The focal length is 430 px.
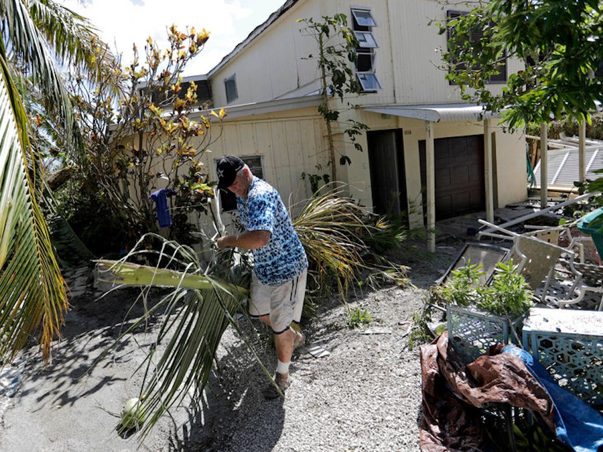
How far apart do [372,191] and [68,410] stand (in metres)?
7.34

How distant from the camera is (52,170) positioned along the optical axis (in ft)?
29.9

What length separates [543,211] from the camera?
7.72 meters

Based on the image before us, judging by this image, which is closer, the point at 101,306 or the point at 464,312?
the point at 464,312

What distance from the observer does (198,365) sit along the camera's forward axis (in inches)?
123

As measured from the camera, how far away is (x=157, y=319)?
17.5ft

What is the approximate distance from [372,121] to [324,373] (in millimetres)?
6110

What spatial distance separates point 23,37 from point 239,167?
1.79m

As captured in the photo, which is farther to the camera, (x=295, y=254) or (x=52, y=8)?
(x=52, y=8)

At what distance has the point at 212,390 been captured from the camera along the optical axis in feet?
12.8

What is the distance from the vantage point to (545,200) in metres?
10.6

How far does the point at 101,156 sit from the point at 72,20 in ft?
6.36

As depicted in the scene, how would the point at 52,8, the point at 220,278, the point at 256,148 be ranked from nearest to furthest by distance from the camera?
the point at 220,278 → the point at 52,8 → the point at 256,148

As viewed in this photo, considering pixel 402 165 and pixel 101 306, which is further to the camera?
pixel 402 165

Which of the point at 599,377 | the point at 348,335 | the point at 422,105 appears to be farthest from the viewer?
the point at 422,105

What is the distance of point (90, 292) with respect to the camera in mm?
6619

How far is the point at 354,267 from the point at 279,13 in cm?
614

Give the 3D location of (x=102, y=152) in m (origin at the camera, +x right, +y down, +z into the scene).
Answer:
(-3.04, -1.13, 6.28)

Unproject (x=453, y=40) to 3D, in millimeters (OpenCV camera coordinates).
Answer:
(1856, -2300, 5492)

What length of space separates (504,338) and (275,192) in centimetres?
193

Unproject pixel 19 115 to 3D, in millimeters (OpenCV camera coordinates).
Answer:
(-1232, -481, 1756)

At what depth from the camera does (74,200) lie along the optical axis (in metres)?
8.50

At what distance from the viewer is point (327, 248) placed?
4847 millimetres
